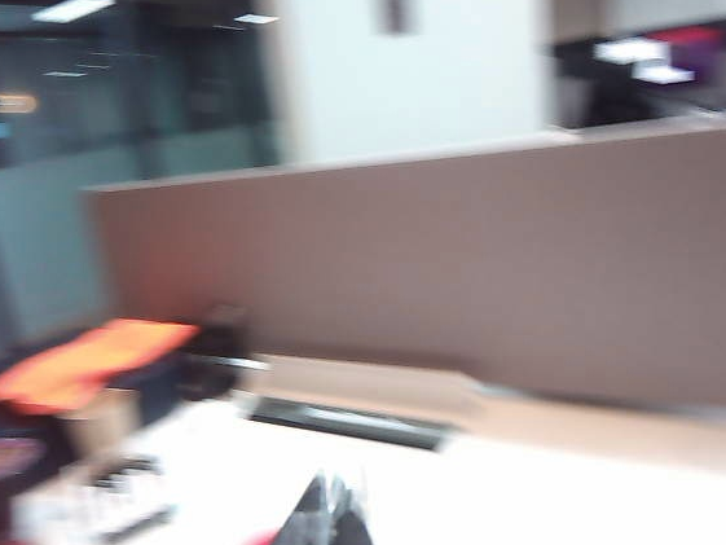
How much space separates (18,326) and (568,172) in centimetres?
355.4

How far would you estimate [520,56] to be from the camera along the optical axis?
6.576 feet

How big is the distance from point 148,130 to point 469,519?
402.6 centimetres

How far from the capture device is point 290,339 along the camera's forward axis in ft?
3.08

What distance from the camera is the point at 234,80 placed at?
4568 millimetres

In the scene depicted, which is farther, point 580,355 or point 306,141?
point 306,141

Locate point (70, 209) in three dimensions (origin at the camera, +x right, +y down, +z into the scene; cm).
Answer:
(-177.9, -38.8, 366.7)

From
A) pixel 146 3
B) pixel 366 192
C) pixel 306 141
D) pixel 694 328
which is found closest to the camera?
pixel 694 328

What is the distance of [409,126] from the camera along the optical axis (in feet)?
6.98

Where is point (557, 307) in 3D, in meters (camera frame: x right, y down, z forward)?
(0.227, 0.041, 0.682)

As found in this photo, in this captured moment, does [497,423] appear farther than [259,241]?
No

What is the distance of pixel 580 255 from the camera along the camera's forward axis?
64.4 centimetres

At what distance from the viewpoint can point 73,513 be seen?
2.310ft

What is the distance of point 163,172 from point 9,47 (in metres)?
1.13

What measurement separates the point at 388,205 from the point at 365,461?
315mm

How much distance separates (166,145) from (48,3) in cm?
106.9

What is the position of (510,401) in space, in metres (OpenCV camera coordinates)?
(0.194, 0.170, 0.770)

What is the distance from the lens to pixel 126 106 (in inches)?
156.62

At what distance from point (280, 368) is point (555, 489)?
46.8 cm

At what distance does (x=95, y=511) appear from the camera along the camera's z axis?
0.66 metres

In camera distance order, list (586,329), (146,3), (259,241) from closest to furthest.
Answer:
(586,329) → (259,241) → (146,3)

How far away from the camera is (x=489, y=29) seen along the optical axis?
78.17 inches
